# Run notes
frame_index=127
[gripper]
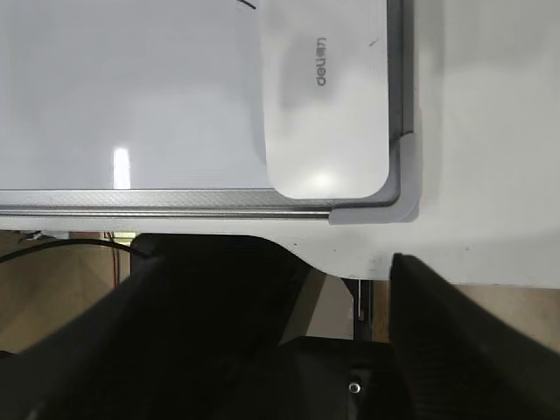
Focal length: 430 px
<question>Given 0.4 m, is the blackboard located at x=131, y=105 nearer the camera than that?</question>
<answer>Yes</answer>
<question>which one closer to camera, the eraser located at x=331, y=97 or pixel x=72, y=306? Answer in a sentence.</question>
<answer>Of the eraser located at x=331, y=97 and pixel x=72, y=306, the camera is closer to the eraser located at x=331, y=97.</answer>
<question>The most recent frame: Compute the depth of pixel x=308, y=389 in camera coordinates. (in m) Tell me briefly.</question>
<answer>The z-distance from the camera to pixel x=308, y=389 is 0.265 m.</answer>
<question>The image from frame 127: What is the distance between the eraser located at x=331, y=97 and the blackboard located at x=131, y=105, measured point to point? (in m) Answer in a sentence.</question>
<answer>In the real scene, the eraser located at x=331, y=97 and the blackboard located at x=131, y=105 are separated by 0.131 m, point to point.</answer>
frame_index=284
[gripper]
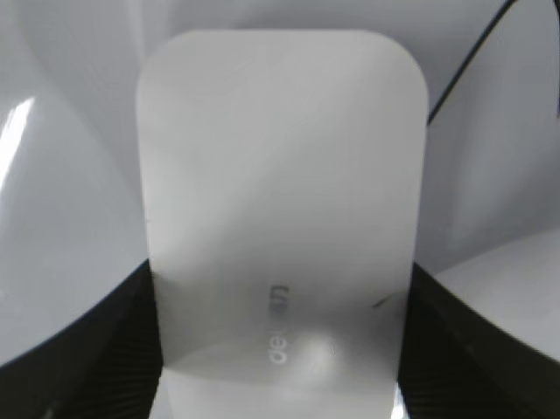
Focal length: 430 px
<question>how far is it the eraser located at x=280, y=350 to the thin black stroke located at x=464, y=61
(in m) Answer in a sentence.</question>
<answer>The actual distance between the eraser located at x=280, y=350 and the thin black stroke located at x=464, y=61 is close to 0.082 m.</answer>
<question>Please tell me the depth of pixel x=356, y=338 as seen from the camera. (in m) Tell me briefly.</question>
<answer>From the lens, pixel x=356, y=338 is about 0.102 m away.</answer>
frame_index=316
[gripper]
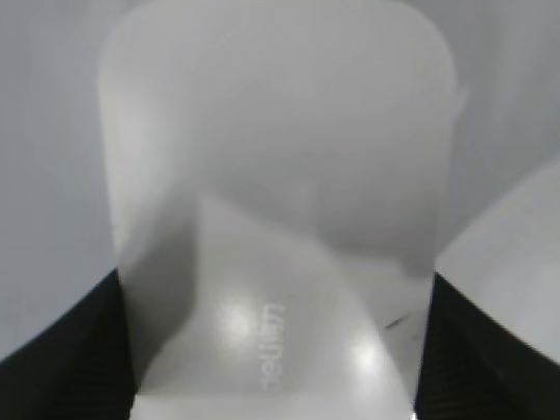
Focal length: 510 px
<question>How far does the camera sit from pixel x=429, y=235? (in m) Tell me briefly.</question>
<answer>The z-distance from the camera to pixel x=429, y=235 is 0.094 m.</answer>
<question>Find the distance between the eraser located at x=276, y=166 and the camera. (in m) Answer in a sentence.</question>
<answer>The range from the camera to the eraser located at x=276, y=166 is 0.090 m.</answer>
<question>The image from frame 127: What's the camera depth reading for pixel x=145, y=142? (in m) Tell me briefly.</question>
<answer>Along the camera's viewing axis, pixel x=145, y=142 is 0.266 m out.</answer>
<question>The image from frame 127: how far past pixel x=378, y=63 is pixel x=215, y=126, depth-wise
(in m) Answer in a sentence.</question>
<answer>Along the optical axis, pixel x=215, y=126 is offset behind pixel x=378, y=63 by 0.054 m.</answer>
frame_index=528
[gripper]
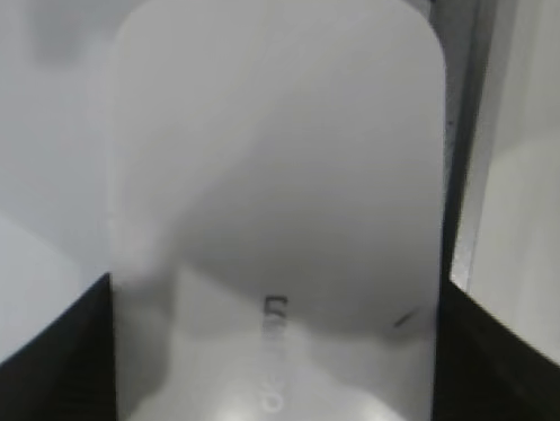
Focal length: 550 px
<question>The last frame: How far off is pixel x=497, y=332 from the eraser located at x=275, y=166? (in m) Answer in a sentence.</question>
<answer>From the eraser located at x=275, y=166 to pixel x=497, y=332 it is 0.046 m.</answer>
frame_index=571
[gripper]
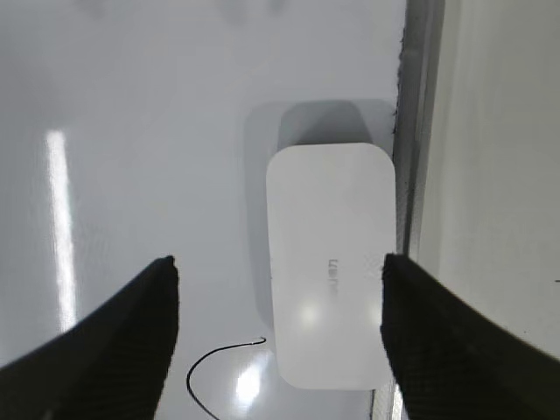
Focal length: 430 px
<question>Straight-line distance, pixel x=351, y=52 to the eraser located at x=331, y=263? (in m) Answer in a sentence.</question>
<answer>Pixel x=351, y=52 and the eraser located at x=331, y=263 sit about 0.101 m from each other.</answer>
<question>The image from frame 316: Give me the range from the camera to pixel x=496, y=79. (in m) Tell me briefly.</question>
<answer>The depth of pixel x=496, y=79 is 0.105 m.</answer>
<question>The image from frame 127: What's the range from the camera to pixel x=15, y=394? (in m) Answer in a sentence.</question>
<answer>Relative to the camera, pixel x=15, y=394 sits at a depth of 0.062 m.</answer>
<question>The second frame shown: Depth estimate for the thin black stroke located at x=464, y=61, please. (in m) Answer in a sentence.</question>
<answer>Measured from the camera, the thin black stroke located at x=464, y=61 is 0.103 m away.</answer>
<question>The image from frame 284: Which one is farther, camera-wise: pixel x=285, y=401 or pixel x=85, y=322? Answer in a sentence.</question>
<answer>Of pixel x=285, y=401 and pixel x=85, y=322, the one farther from the camera is pixel x=285, y=401.</answer>
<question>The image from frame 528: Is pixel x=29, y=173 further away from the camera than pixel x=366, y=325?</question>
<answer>Yes</answer>
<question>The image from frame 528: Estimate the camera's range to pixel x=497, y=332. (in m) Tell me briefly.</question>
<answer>Pixel x=497, y=332 sits 0.092 m from the camera.</answer>
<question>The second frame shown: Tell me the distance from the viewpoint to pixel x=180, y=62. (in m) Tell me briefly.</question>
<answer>Pixel x=180, y=62 has a depth from the camera of 0.088 m.</answer>
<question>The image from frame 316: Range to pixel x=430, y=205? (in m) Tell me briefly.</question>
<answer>Pixel x=430, y=205 lies at roughly 0.093 m from the camera.</answer>
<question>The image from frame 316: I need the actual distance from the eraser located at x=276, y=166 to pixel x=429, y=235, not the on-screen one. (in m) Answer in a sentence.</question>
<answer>The straight-line distance between the eraser located at x=276, y=166 and pixel x=429, y=235 is 0.031 m.</answer>
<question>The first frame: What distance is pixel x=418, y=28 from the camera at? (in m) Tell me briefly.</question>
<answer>Along the camera's viewing axis, pixel x=418, y=28 is 0.234 m out.</answer>
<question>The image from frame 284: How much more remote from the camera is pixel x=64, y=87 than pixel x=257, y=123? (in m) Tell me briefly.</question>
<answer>Relative to pixel x=257, y=123, pixel x=64, y=87 is further back by 0.032 m.</answer>
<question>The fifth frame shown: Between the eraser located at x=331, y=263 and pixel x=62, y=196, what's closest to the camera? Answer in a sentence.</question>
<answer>Measured from the camera, the closer of the eraser located at x=331, y=263 and pixel x=62, y=196 is the eraser located at x=331, y=263.</answer>
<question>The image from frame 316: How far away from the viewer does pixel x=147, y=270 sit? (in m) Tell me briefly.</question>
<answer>Pixel x=147, y=270 appears at a camera distance of 0.098 m.</answer>
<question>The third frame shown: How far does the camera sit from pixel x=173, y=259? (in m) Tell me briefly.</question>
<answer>The range from the camera to pixel x=173, y=259 is 0.097 m.</answer>
